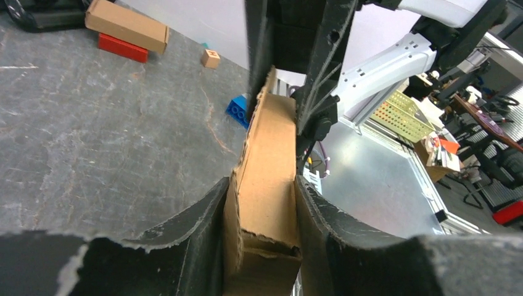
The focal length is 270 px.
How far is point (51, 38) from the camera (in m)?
0.437
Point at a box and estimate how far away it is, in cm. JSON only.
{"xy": [262, 257], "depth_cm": 10.4}
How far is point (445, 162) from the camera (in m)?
2.645
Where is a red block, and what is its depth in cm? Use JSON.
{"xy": [111, 44], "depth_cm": 47.9}
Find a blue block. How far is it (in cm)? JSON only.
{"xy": [237, 108], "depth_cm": 53.2}
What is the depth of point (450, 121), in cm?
378.4
